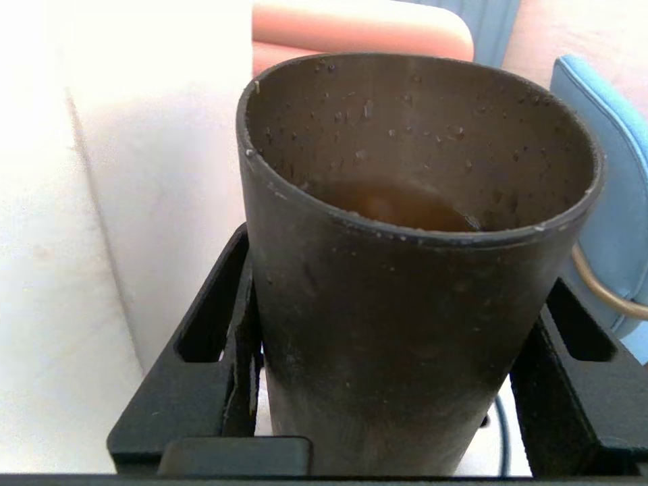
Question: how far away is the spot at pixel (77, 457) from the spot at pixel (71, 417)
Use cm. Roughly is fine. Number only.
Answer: 2

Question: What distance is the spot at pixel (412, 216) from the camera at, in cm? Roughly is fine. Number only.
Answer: 13

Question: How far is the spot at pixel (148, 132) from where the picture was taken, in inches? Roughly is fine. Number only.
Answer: 4

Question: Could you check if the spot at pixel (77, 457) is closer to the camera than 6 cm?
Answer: no

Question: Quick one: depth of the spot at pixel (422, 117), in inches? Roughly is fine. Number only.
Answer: 5

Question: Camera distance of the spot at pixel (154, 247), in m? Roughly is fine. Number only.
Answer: 0.13

